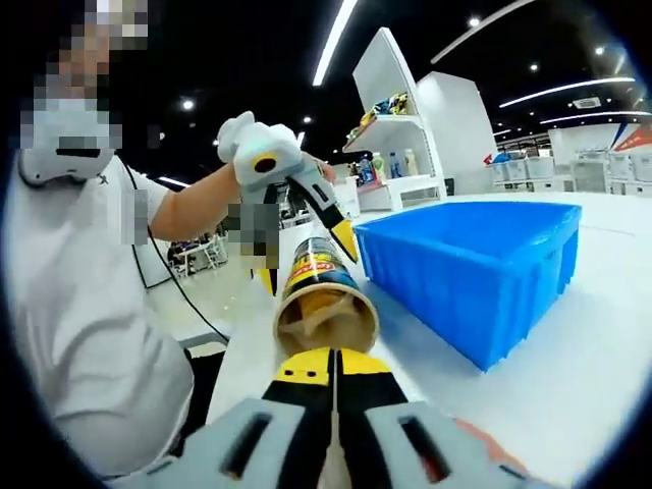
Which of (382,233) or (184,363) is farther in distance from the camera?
(184,363)

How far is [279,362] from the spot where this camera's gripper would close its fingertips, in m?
0.077

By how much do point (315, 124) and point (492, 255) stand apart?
484.5cm

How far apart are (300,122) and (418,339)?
15.530 feet

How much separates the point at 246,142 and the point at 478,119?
11.888 feet

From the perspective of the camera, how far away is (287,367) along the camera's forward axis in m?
0.084

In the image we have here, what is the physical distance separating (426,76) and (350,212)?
267.7 cm

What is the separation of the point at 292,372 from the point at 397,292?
5.60 inches

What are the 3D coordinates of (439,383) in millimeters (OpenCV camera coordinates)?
(61, 82, 97)

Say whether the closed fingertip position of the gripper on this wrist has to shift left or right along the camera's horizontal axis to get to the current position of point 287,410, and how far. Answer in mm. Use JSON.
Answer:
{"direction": "left", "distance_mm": 26}

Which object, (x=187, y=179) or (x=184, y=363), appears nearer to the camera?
(x=184, y=363)

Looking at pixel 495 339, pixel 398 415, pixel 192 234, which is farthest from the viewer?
pixel 192 234

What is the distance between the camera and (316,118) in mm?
3912

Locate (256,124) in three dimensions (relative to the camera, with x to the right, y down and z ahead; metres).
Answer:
(-0.087, -0.130, 0.193)

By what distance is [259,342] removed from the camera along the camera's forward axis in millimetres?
189

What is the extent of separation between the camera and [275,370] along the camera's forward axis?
0.475ft

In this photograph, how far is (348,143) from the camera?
148.3 centimetres

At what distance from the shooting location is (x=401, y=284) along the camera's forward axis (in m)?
0.184

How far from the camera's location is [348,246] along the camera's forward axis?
0.236m

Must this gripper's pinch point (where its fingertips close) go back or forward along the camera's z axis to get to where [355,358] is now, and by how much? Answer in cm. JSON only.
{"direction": "back", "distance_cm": 3.5}

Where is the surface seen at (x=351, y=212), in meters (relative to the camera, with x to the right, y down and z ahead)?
(0.083, -0.186, 1.189)

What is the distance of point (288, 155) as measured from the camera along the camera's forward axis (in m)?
0.202

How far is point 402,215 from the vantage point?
28.8 cm

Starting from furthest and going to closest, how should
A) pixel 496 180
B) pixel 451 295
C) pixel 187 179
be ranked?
1. pixel 187 179
2. pixel 496 180
3. pixel 451 295

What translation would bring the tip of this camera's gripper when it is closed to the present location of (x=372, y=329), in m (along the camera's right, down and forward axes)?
(0.011, -0.002, 0.001)

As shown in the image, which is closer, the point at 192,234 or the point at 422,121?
the point at 192,234

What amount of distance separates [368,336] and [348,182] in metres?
1.107
